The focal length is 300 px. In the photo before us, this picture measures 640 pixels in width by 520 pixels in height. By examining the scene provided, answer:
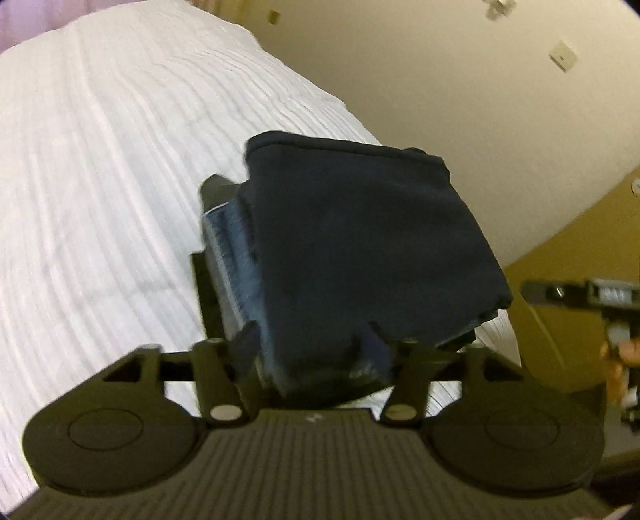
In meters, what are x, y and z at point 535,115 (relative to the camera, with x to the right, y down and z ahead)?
(0.846, -0.562, 0.801)

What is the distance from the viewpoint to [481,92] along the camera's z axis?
2.967 feet

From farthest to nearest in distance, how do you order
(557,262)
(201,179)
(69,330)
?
(557,262) > (201,179) > (69,330)

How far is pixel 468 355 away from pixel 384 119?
1.394 m

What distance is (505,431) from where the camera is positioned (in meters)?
0.047

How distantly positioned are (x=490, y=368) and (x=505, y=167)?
125.1 centimetres

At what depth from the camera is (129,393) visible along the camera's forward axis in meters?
0.060

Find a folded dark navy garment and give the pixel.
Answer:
[360,240]

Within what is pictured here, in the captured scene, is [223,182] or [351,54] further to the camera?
[351,54]

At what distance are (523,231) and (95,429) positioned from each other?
1.418 meters

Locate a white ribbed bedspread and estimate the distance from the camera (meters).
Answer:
[100,180], 0.321 meters

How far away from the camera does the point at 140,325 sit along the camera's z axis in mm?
277

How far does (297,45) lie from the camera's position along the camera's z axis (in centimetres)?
128.5

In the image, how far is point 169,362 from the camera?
0.278 feet

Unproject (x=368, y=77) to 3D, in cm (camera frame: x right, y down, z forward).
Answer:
(24.8, -85.8, 117.4)

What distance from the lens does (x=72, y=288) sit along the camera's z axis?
0.841 ft

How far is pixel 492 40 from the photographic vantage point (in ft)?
2.452

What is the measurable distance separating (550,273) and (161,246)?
53.03 inches

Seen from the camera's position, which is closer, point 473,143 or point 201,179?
point 201,179
